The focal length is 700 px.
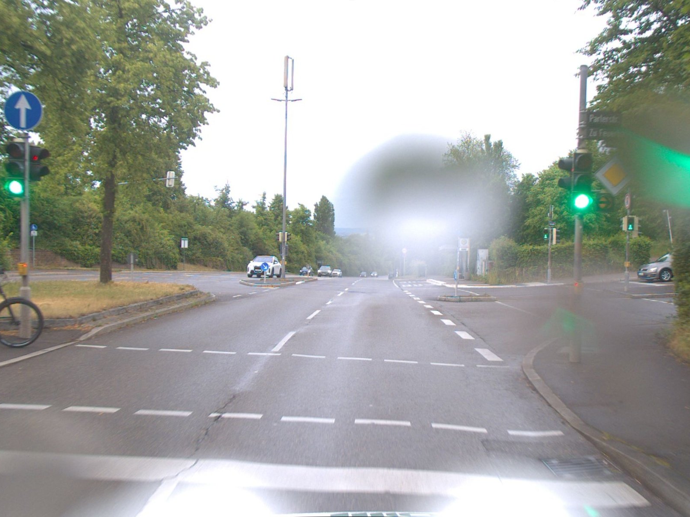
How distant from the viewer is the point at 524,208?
55.9 meters

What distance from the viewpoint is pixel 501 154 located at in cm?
5823

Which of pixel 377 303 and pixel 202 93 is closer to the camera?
pixel 202 93

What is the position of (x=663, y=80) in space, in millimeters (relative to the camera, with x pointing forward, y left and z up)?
(13212, -6057, 3230)

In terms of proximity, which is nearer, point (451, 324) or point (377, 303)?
point (451, 324)

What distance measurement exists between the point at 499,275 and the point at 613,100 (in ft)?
98.4

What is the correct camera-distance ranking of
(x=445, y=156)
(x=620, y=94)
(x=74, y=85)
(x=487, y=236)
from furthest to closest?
(x=445, y=156), (x=487, y=236), (x=620, y=94), (x=74, y=85)

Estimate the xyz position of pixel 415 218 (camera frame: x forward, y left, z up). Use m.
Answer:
(79.65, -8.09, 4.38)

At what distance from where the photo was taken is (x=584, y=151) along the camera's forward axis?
10240mm

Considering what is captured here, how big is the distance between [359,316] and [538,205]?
3678cm

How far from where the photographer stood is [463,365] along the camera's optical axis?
1102 centimetres

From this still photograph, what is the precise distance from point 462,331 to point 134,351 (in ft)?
25.8

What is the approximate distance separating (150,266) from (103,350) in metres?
48.8

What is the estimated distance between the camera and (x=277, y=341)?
12.9 m

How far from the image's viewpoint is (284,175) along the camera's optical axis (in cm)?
4681

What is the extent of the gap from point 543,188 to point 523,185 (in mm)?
3634

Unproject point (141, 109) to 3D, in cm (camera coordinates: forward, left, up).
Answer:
(1844, 538, 376)

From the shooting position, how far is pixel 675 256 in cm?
1181

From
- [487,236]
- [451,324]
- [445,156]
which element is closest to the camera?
[451,324]

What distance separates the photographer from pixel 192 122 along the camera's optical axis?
19.8 m

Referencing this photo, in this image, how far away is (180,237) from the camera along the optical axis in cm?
7277

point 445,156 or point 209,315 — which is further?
point 445,156

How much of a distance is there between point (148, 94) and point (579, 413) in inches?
612
